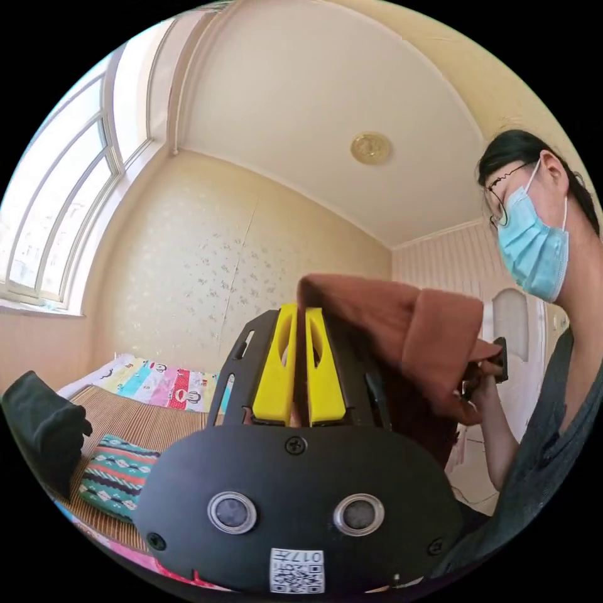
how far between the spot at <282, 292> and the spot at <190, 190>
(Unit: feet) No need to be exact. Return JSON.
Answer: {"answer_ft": 6}
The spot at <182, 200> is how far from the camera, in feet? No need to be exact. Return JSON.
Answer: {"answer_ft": 5}
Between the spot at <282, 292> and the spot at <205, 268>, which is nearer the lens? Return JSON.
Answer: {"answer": "spot at <205, 268>"}
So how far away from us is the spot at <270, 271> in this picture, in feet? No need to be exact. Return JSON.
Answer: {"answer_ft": 7}
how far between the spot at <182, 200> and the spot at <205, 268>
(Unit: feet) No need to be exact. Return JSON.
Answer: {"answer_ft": 3}
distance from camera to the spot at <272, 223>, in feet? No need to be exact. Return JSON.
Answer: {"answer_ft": 7}
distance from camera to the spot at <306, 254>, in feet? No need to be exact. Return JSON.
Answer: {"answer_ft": 8}
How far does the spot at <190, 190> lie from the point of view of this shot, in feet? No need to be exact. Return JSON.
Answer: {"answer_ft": 5}
